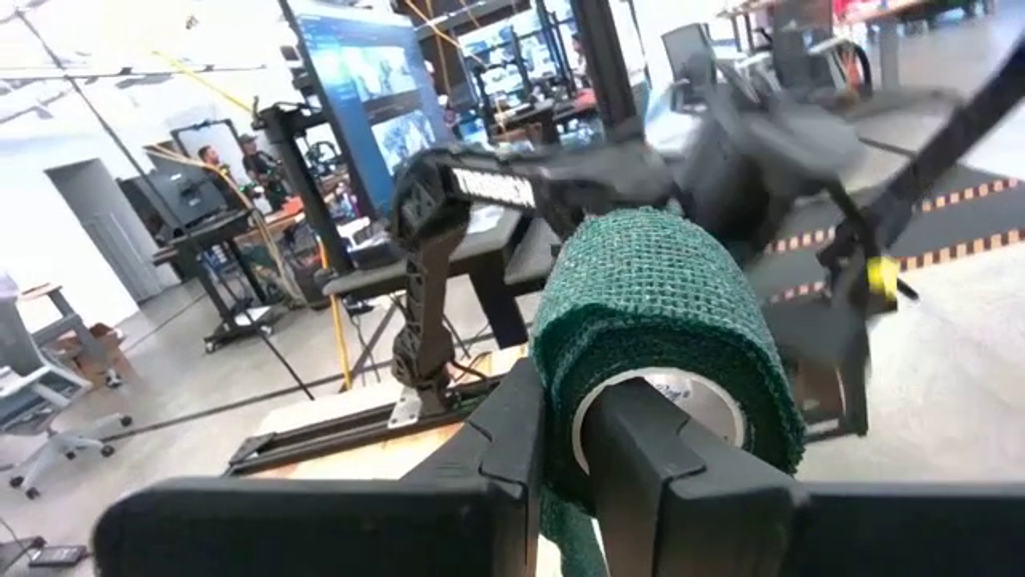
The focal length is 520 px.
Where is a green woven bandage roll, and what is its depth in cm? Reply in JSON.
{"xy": [649, 305], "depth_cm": 8.8}
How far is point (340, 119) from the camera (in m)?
0.963
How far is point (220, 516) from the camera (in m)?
0.034
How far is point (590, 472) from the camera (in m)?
0.095
